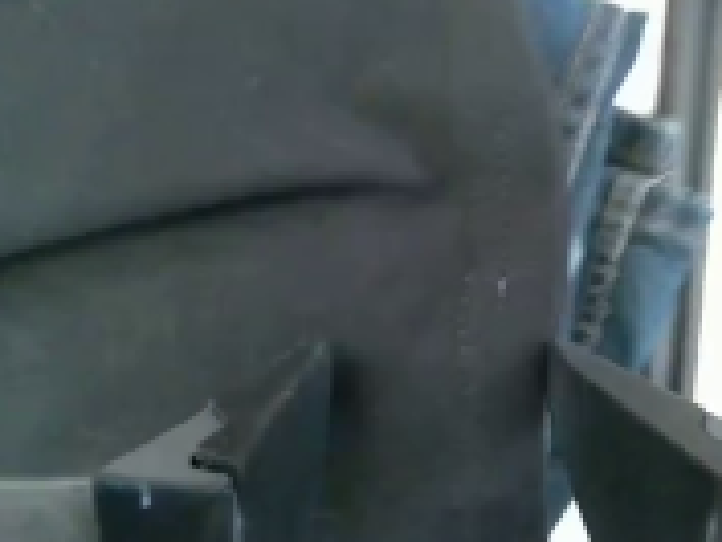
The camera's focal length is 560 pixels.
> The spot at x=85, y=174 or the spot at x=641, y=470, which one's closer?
spot at x=641, y=470
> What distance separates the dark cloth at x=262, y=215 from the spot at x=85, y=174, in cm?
4.4
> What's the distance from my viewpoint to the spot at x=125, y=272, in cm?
13.4
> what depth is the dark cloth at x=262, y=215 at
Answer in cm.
12.6
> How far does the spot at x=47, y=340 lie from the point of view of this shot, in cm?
13.8
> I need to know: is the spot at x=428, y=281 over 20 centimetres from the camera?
no
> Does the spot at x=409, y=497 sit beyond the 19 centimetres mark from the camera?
no
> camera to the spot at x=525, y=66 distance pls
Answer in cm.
11.2
